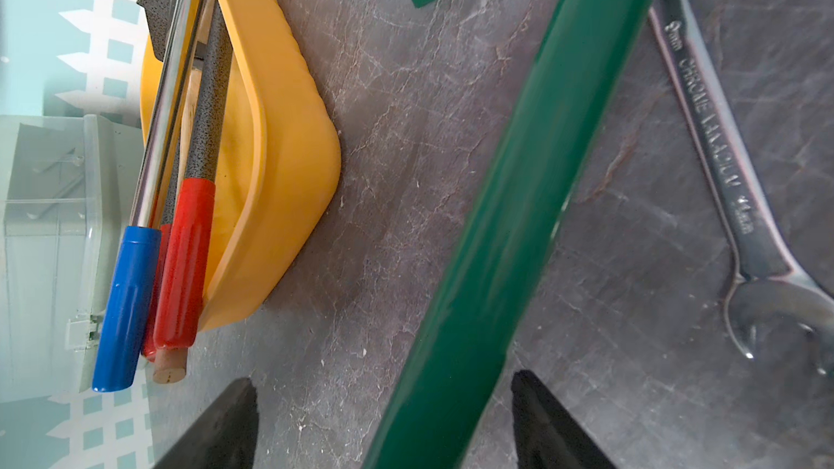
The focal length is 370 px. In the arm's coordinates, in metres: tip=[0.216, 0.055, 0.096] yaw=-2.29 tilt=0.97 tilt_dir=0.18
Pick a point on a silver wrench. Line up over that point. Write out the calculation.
Silver wrench: pixel (771, 290)
Going straight down, the gripper lands at: (546, 337)
Offset right in the picture ≈ 0.066 m
Offset up in the picture ≈ 0.026 m
Picture right, in the arm's axes = (cos(yaw), sin(yaw)) = (cos(-2.29), sin(-2.29)) = (-0.659, -0.752)
Picture up, in the arm's axes = (-sin(yaw), cos(yaw)) = (0.752, -0.659)
Move = offset right × picture right + offset up × picture up = 0.066 × (-0.659, -0.752) + 0.026 × (0.752, -0.659) = (-0.024, -0.067) m
Goal = tip + move = (0.216, 0.055) + (-0.024, -0.067) = (0.192, -0.012) m
Distance to move = √((-0.024)² + (-0.067)²) = 0.071 m
Lined up to begin with (within 0.02 m)? 0.071 ≥ 0.02, so no
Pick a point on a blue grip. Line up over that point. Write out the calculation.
Blue grip: pixel (139, 253)
Going straight down, the gripper lands at: (546, 337)
Offset right in the picture ≈ -0.264 m
Offset up in the picture ≈ 0.022 m
Picture right, in the arm's axes = (cos(yaw), sin(yaw)) = (cos(-2.29), sin(-2.29)) = (-0.659, -0.752)
Picture up, in the arm's axes = (-sin(yaw), cos(yaw)) = (0.752, -0.659)
Move = offset right × picture right + offset up × picture up = -0.264 × (-0.659, -0.752) + 0.022 × (0.752, -0.659) = (0.191, 0.184) m
Goal = tip + move = (0.216, 0.055) + (0.191, 0.184) = (0.407, 0.239) m
Distance to move = √(0.191² + 0.184²) = 0.265 m
Lined up to begin with (within 0.02 m)? 0.265 ≥ 0.02, so no
